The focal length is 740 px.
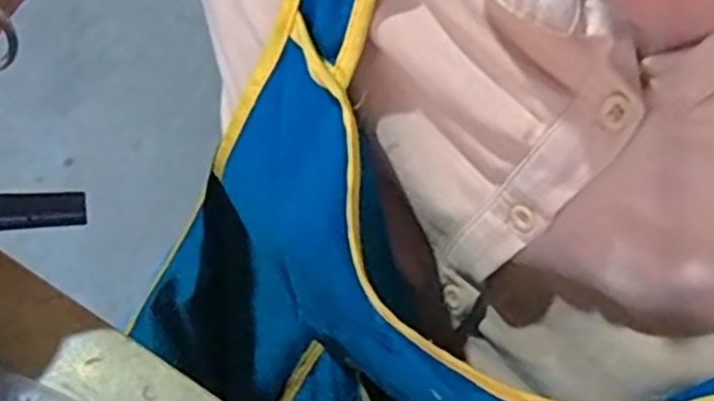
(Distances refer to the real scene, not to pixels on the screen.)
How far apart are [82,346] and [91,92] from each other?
101.5 centimetres

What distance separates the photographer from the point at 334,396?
42.0cm

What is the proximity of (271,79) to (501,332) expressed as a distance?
12.7cm

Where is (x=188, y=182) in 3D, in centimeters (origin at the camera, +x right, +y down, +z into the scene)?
(-29.1, -3.0, 125.6)

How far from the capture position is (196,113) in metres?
1.31

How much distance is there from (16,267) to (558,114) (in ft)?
0.83

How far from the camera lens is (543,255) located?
0.851 feet

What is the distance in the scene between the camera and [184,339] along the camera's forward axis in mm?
498

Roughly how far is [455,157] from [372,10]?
0.06m

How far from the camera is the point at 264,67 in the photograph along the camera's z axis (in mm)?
277

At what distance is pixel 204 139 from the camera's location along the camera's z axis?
1294 mm

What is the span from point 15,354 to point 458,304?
20.6cm

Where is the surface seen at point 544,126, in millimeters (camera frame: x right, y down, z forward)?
(51, -20, 222)

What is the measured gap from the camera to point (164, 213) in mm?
1225

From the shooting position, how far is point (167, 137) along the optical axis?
1.28 meters

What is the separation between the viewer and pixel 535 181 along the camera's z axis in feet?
0.76

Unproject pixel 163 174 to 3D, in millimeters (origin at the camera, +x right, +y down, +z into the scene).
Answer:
(-334, -44, 1251)
